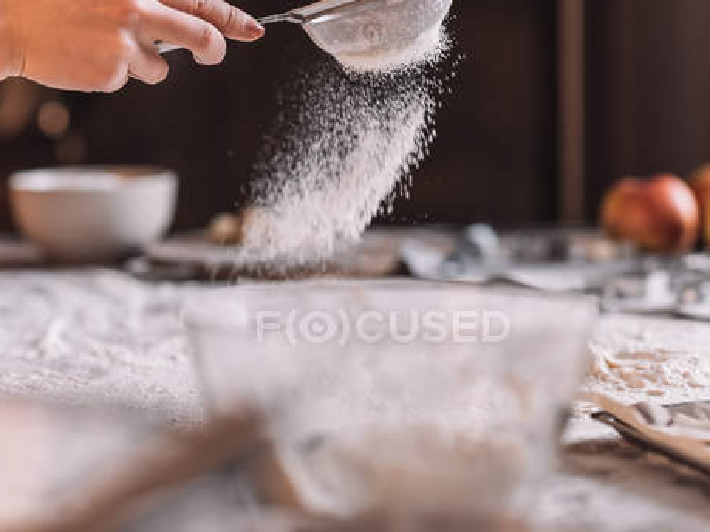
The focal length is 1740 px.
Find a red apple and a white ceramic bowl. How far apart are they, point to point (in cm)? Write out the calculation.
Red apple: at (651, 212), depth ≈ 139.4 cm
White ceramic bowl: at (93, 209), depth ≈ 137.6 cm
Offset in the image plane ≈ 44.4 cm
Depth offset = 139.4 - 137.6 = 1.8 cm
Total distance = √(offset in the image plane² + depth offset²) = √(44.4² + 1.8²) = 44.4 cm
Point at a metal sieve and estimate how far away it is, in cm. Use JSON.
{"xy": [378, 13], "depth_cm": 107.1}
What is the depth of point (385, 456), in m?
0.74
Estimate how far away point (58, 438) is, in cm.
78.3
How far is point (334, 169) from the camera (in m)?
1.07
